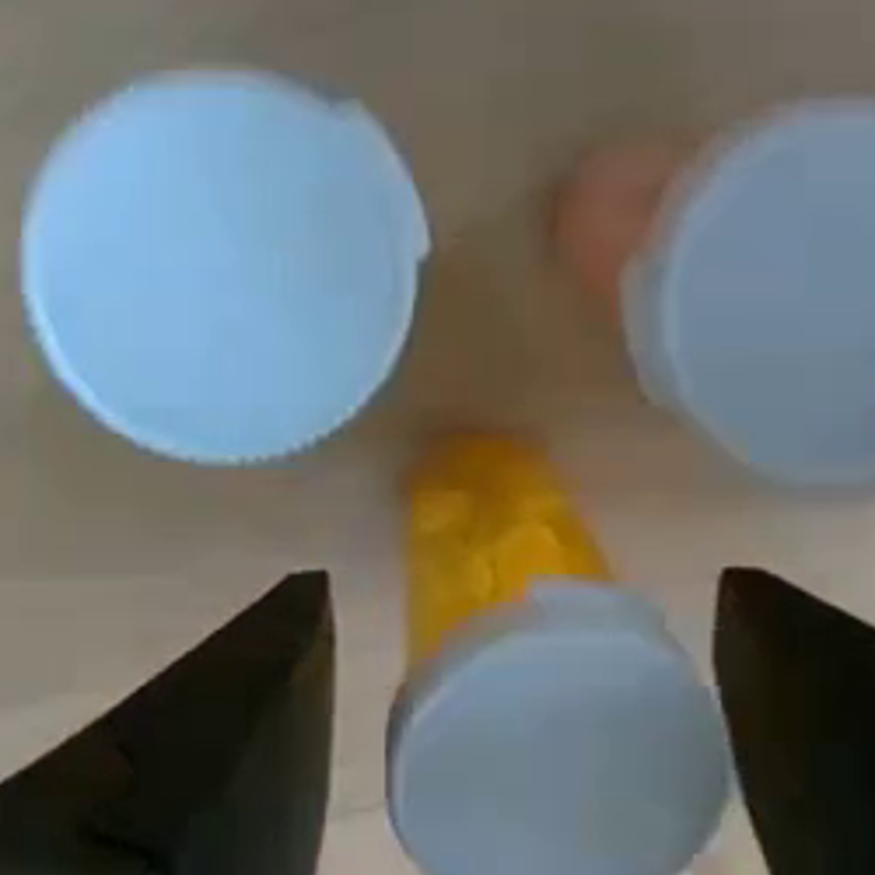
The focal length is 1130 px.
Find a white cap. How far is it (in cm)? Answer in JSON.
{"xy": [222, 208], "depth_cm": 7.1}
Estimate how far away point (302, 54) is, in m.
0.13
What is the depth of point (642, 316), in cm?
7.9
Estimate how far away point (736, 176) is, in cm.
7.4
